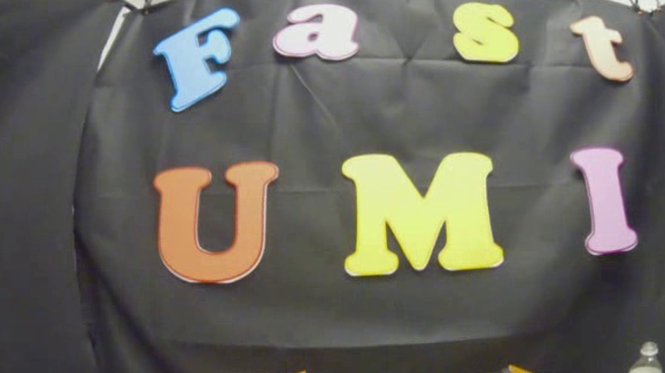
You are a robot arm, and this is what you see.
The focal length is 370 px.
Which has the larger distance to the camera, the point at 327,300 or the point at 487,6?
the point at 487,6
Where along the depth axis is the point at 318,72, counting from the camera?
83.8cm
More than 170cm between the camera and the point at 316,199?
no
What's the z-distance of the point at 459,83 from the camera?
80.1cm
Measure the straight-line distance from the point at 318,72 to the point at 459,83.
33.0cm
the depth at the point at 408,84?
80.9cm
